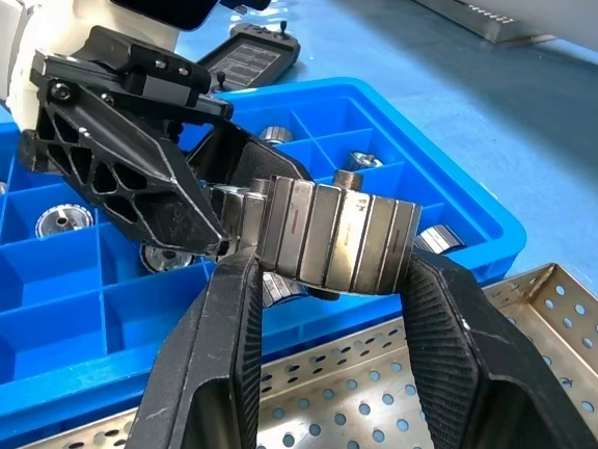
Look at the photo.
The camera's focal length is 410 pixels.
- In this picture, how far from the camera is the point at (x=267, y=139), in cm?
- Roughly 30.4 cm from the viewpoint.
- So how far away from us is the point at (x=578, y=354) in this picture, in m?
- The point at (x=578, y=354) sits about 0.237 m away.
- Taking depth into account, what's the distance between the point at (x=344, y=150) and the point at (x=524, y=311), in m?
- It's about 0.167 m.
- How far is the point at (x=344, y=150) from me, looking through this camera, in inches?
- About 12.6 in.
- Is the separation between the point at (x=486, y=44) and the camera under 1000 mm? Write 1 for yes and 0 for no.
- 1
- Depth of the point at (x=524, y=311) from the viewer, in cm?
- The point at (x=524, y=311) sits about 26.3 cm away.
